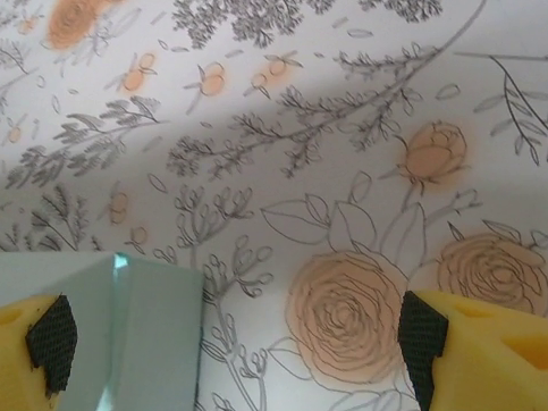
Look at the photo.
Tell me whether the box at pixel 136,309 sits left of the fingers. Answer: yes
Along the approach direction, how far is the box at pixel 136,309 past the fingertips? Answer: 2.6 centimeters.
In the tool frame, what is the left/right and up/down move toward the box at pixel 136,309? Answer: Left 2.9 centimeters, then down 2.5 centimeters.
